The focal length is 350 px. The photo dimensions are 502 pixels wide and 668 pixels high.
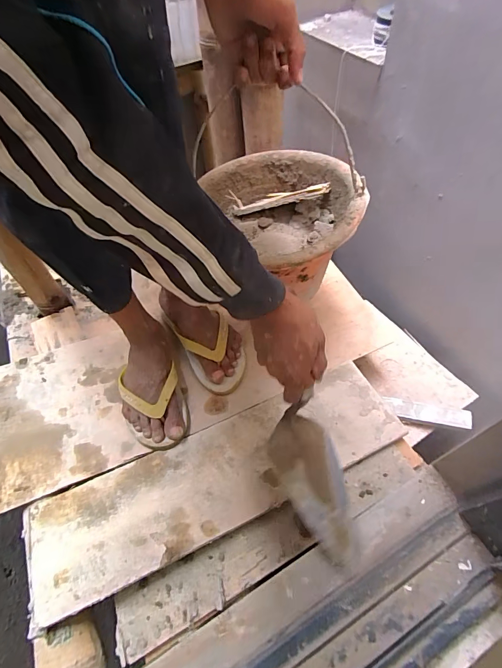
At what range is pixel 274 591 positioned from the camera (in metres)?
0.37

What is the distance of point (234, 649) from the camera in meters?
0.35

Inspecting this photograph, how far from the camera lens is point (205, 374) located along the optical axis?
606mm

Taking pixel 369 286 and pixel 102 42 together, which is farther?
pixel 369 286

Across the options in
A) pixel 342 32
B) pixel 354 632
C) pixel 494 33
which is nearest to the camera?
pixel 354 632

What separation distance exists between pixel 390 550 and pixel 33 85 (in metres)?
0.49

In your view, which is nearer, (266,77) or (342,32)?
(266,77)

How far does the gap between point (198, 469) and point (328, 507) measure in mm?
219

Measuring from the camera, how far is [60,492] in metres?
0.53

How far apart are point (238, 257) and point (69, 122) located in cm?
14.4

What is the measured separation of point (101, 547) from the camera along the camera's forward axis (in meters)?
0.47

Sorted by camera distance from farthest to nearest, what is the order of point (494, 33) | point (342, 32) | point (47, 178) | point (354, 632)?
point (342, 32)
point (494, 33)
point (354, 632)
point (47, 178)

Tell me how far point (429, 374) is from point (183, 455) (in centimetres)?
51.3

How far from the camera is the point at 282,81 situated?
36.3 centimetres

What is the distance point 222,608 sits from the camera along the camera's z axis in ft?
1.50

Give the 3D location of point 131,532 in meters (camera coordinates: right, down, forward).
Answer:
(-0.167, 0.277, 0.486)

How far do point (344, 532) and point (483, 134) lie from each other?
0.55m

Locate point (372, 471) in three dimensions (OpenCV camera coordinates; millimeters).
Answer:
(183, 206, 525)

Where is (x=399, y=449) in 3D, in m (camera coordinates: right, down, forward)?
(0.228, 0.179, 0.538)

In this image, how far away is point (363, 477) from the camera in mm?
523

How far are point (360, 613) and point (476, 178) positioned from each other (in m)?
0.58

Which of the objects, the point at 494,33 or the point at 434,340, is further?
the point at 434,340

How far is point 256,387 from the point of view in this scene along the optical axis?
614mm
